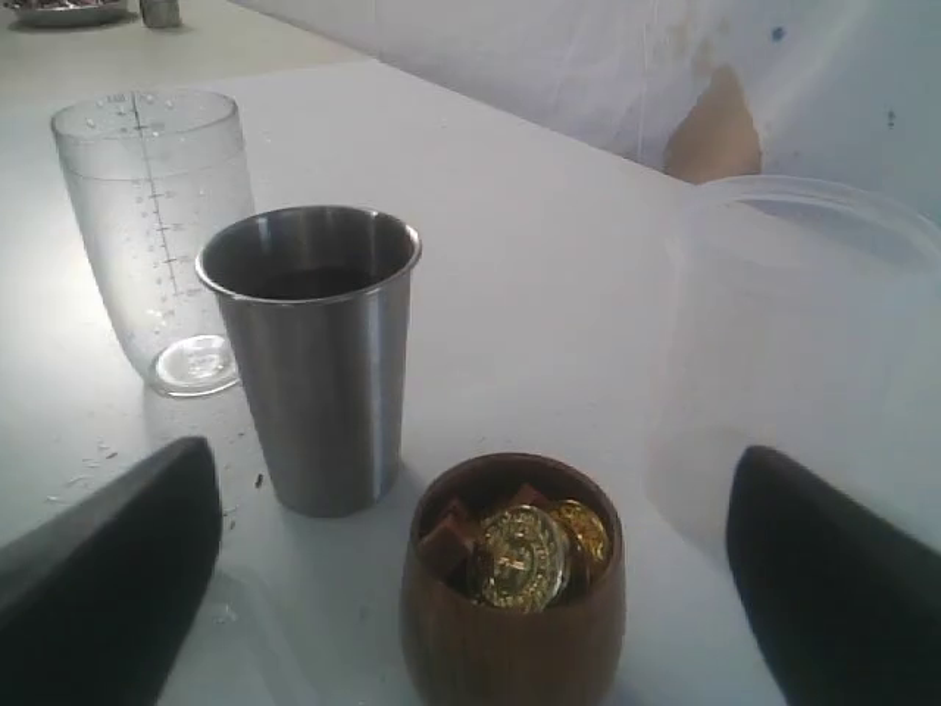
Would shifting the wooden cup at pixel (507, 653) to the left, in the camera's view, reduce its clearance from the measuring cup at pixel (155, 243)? yes
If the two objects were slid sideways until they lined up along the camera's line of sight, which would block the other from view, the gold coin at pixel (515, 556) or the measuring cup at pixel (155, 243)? the gold coin
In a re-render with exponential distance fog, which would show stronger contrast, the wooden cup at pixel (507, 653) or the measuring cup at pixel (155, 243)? the wooden cup
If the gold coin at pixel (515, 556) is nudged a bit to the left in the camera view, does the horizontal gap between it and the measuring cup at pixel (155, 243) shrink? yes
